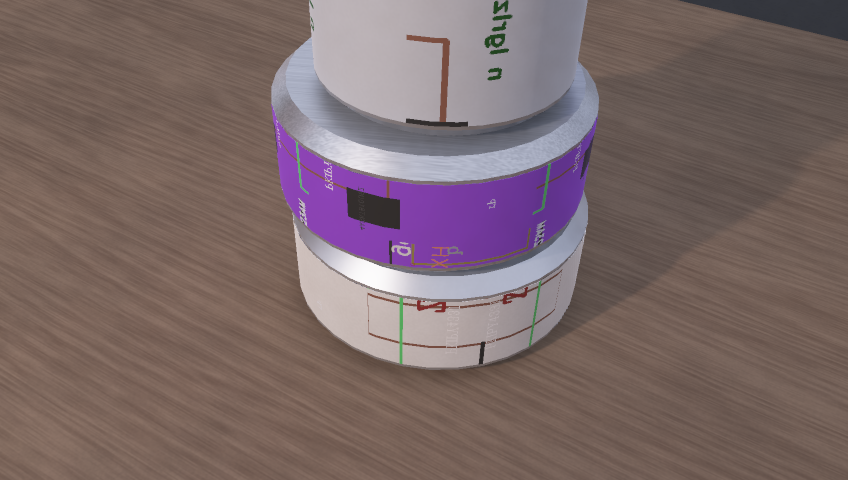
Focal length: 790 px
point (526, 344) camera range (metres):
0.22
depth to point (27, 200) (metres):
0.27
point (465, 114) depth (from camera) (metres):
0.17
